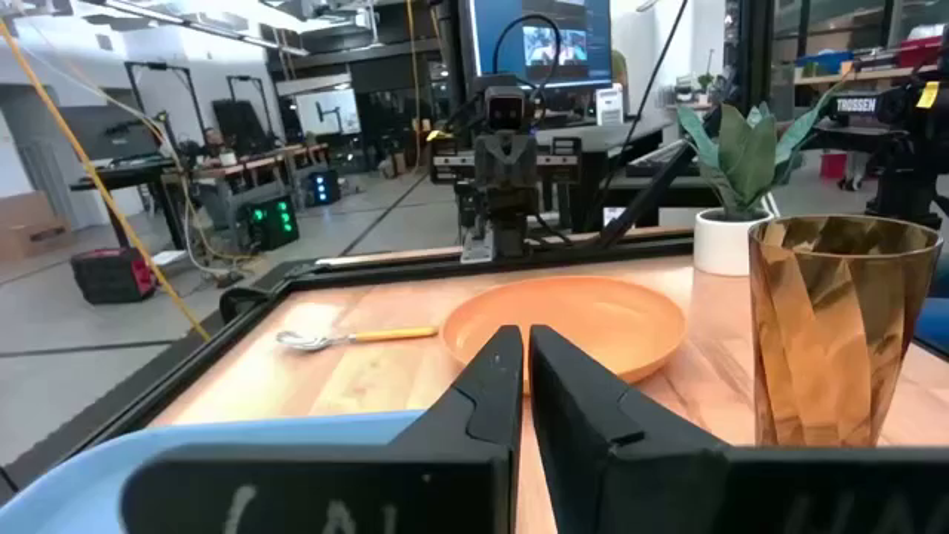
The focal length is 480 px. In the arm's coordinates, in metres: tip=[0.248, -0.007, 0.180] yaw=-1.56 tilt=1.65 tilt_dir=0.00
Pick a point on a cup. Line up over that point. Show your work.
Cup: pixel (841, 266)
Where the gripper would land: below the image
Error right in the image: about 0.175 m
Error up in the image: about 0.139 m
Image right, in the arm's axes = (cos(yaw), sin(yaw)) = (cos(-1.56), sin(-1.56)) = (0.011, -1.000)
Image up, in the arm's axes = (-sin(yaw), cos(yaw)) = (1.000, 0.011)
Move = error right * image right + error up * image up = 0.175 * (0.011, -1.000) + 0.139 * (1.000, 0.011) = (0.141, -0.173) m
New position = tip + move = (0.248, -0.007) + (0.141, -0.173) = (0.389, -0.180) m
Length of the move = sqrt(0.141^2 + (-0.173)^2) = 0.223 m
Lined up before moving (within 0.02 m)? 0.223 >= 0.02, so no
